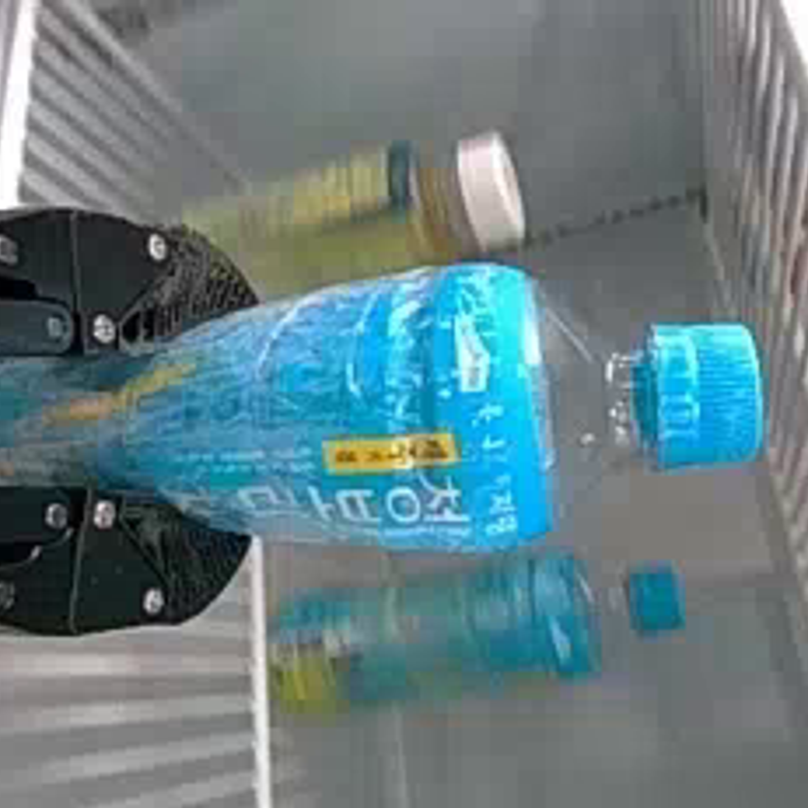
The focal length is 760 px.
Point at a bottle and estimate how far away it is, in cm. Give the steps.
Pixel: (435, 638)
Edge pixels: (270, 656), (679, 601)
Span in pixels = sqrt((679 - 270)^2 + (656 - 601)^2) = 413 px
Physical span ≈ 20.0 cm
Distance from the camera = focal length * physical span / span in pixels = 760 * 20.0 / 413 = 36.8 cm
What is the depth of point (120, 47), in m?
0.37
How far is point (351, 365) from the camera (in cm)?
11.9
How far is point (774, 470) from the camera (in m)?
0.49
